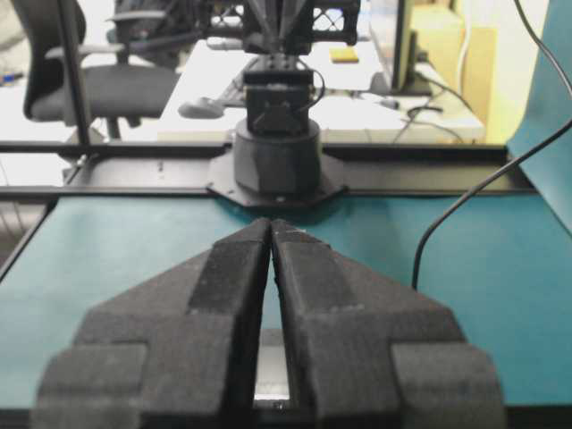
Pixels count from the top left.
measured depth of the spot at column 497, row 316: 532 millimetres
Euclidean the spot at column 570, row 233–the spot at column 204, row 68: 976 millimetres
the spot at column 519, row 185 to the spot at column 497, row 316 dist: 299 millimetres
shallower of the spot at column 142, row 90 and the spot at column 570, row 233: the spot at column 570, row 233
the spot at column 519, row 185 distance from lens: 771 millimetres
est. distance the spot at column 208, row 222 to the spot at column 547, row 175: 415 millimetres
